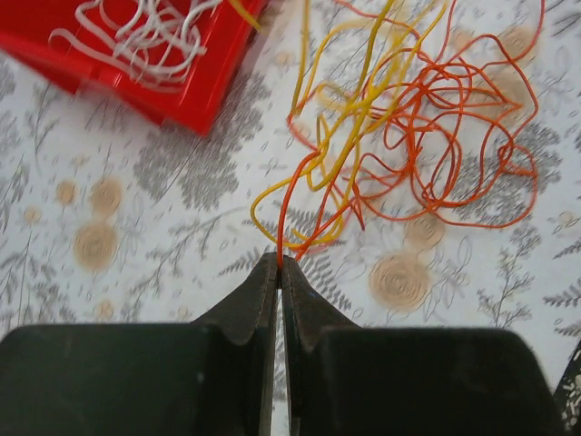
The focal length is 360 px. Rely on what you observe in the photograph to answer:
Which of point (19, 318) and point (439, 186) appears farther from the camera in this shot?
point (19, 318)

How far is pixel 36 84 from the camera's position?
0.319 metres

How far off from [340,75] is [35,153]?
26.9cm

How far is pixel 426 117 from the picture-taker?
25.6 cm

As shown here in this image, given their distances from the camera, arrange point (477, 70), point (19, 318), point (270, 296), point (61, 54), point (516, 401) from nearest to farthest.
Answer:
1. point (516, 401)
2. point (270, 296)
3. point (61, 54)
4. point (477, 70)
5. point (19, 318)

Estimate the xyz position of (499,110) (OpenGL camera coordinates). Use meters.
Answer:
(0.152, 0.078, -0.248)

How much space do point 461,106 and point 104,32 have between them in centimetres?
30.0

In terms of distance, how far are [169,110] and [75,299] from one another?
17.2cm

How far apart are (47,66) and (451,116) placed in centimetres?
30.4

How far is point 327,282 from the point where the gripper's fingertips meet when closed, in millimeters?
112

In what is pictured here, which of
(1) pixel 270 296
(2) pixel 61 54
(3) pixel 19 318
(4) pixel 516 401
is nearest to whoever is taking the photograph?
(4) pixel 516 401

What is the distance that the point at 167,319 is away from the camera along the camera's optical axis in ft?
0.885

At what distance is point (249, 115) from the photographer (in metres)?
0.280

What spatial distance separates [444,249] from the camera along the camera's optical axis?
24.3 centimetres

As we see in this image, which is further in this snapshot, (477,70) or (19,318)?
(19,318)

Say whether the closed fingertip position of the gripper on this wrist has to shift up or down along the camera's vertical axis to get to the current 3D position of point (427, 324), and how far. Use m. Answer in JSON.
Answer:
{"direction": "down", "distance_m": 0.052}

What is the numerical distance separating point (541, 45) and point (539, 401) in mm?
305

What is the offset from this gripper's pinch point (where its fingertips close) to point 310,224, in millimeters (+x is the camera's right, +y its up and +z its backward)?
(21, 15, -111)

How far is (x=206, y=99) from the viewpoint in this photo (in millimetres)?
249

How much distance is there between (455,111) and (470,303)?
135mm

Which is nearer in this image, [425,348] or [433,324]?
[425,348]

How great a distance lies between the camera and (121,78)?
0.215 m

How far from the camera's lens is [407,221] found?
0.818 feet

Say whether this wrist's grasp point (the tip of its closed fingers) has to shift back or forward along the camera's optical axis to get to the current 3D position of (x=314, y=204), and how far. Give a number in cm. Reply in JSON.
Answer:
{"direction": "forward", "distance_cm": 11.3}

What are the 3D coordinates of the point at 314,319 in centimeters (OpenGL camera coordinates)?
(0.7, -2.2, -8.2)

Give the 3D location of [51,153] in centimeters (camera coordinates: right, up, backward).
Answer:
(-20.2, 5.9, -30.7)

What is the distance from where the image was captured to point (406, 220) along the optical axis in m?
0.249
